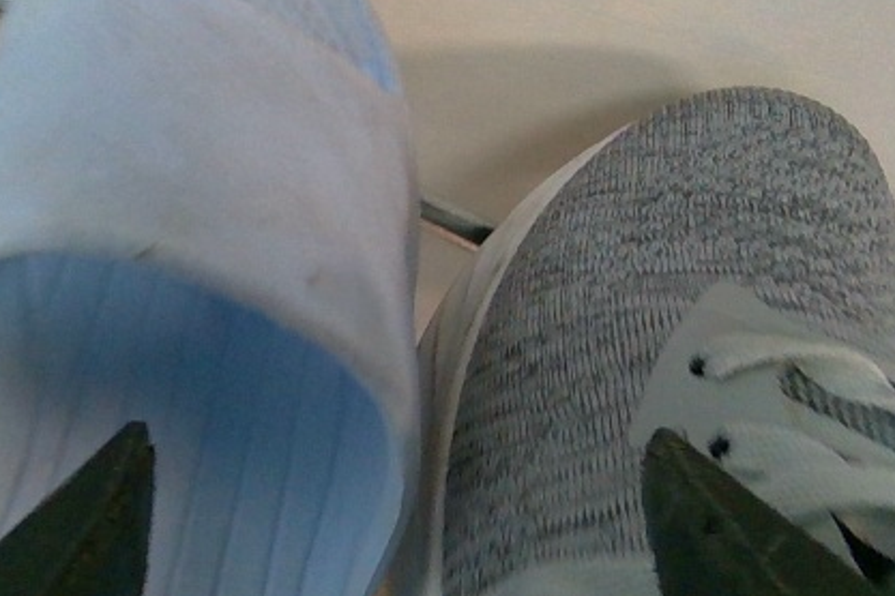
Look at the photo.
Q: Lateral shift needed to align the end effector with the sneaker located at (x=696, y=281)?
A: Maybe 2.1 inches to the right.
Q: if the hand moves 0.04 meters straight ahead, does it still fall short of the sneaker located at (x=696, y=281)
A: Yes
